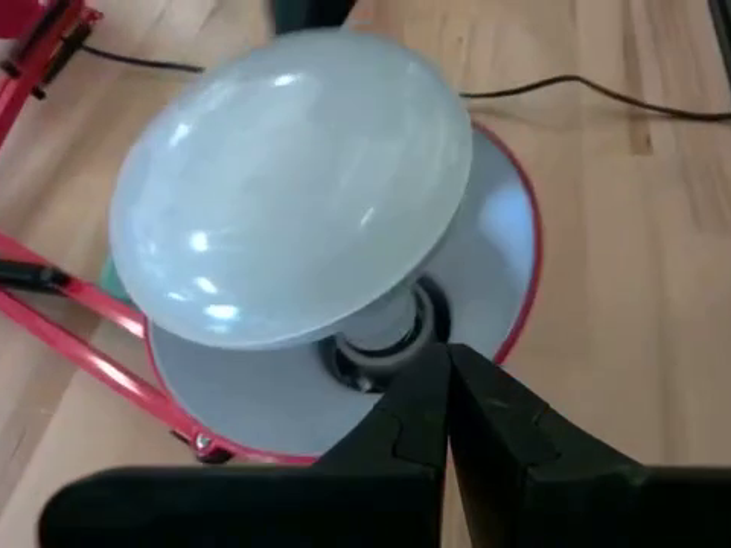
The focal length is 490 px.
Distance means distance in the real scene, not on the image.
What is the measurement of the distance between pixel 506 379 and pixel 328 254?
4.7cm

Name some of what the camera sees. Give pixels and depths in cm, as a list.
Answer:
- white lightbulb [293, 189]: 11.2 cm

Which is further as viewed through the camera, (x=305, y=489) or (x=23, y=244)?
(x=23, y=244)

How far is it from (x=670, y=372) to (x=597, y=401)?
4.4 cm

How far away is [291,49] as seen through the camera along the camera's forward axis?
0.429ft

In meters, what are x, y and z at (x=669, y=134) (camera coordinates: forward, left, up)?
(0.330, -0.213, 0.098)

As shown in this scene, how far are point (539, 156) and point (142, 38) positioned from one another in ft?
1.181

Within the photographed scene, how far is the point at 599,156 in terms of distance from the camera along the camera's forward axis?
12.86 inches

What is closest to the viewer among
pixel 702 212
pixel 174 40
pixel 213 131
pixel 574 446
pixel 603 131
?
pixel 574 446

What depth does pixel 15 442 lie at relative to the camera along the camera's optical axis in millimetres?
268

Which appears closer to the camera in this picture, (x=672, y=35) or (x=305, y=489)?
(x=305, y=489)

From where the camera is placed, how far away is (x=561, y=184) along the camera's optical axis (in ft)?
1.042

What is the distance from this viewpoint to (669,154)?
1.054ft

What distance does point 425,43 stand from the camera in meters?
0.408

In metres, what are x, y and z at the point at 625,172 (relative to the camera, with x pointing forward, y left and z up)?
(0.317, -0.173, 0.068)

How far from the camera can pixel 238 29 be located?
0.444 meters

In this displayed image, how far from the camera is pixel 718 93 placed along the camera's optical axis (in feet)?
1.136
